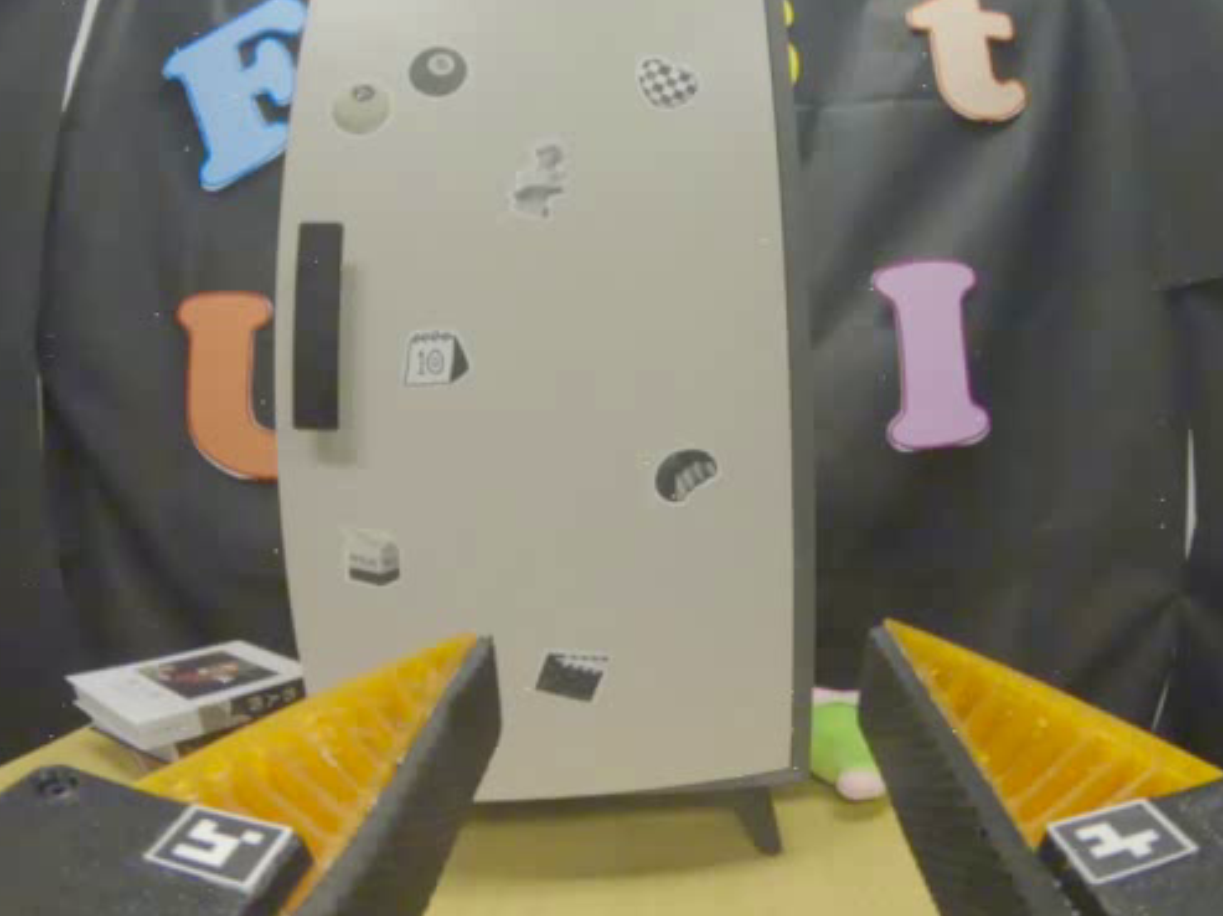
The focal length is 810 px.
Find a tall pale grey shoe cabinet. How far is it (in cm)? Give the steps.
Position in the image: (537, 338)
Endpoints: (272, 375), (792, 363)
Apparent size = √((792 - 272)² + (375 - 363)²) = 520 px
Actual size ≈ 37.1 cm
Depth = focal length · actual size / apparent size = 810 · 37.1 / 520 = 57.8 cm
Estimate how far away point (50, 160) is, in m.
1.030
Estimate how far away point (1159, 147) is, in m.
1.148
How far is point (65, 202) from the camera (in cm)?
104.1
